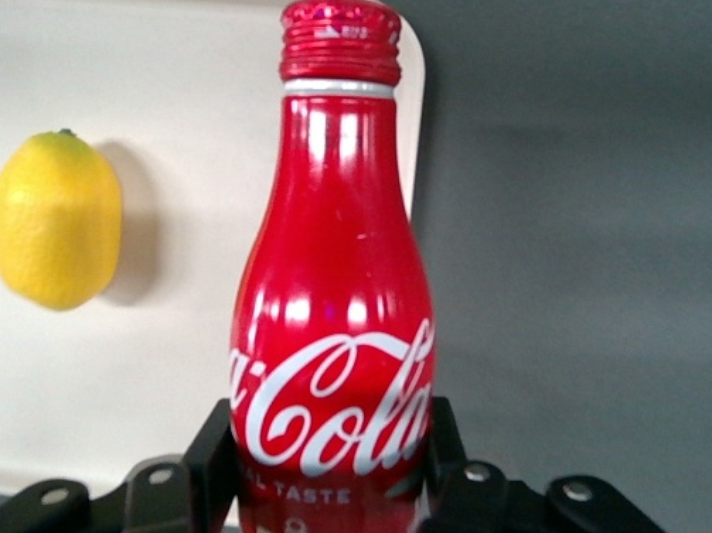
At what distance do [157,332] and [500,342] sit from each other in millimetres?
176

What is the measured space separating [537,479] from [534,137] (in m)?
0.17

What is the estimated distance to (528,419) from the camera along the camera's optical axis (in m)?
0.28

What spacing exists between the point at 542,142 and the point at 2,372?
1.011 ft

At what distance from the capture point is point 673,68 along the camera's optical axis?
246mm

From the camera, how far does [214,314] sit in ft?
0.93

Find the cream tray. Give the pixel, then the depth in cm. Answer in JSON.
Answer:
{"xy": [183, 84], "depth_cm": 26.4}

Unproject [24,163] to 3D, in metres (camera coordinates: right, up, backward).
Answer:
(-0.141, 0.044, -0.230)

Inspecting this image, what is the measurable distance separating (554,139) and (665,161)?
54mm

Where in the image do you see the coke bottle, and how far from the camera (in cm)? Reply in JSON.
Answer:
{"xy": [333, 308], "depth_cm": 11.2}

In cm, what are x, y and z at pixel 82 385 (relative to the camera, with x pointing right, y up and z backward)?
(-14.7, -6.4, -29.7)

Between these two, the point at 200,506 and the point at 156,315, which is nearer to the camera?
the point at 200,506

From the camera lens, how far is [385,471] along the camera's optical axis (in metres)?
0.12

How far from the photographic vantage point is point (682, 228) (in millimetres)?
258

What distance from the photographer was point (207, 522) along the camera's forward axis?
0.12 metres

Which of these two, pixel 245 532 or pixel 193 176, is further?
pixel 193 176

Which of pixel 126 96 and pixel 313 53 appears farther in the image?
pixel 126 96

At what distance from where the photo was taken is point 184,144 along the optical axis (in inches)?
10.61

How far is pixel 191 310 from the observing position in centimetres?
28.4
